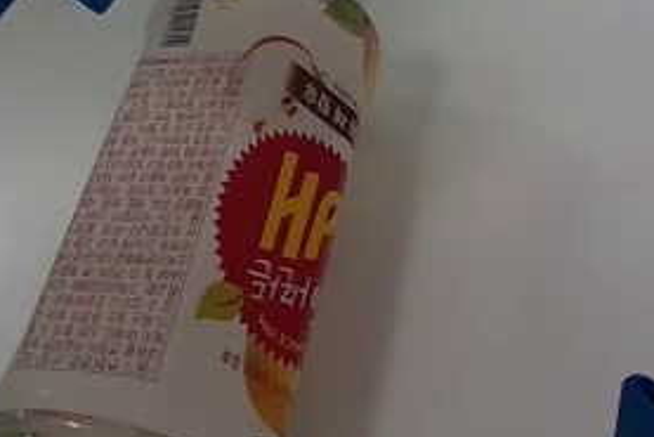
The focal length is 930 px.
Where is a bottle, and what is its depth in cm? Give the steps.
Pixel: (140, 435)
Opposite edges: (18, 355), (285, 435)
Apparent size = √((285 - 18)² + (435 - 355)²) = 279 px
True size ≈ 5.9 cm
Depth = focal length · true size / apparent size = 930 · 5.9 / 279 = 19.7 cm
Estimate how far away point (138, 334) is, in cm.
19.0
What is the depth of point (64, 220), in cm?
30.6
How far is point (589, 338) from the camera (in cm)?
22.6
